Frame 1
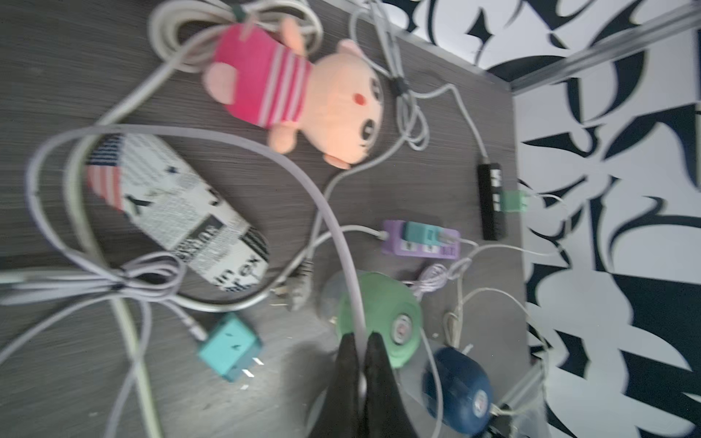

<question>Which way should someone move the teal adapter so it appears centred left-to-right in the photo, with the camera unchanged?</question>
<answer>Right</answer>
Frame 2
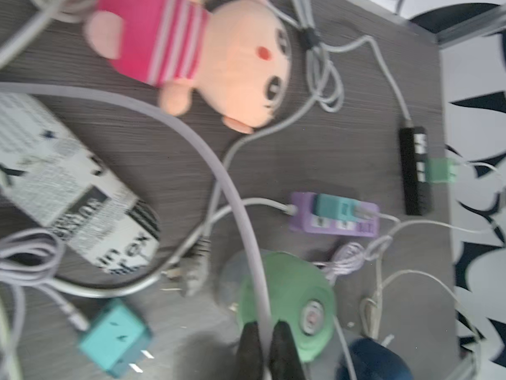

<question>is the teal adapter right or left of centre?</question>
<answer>Left</answer>
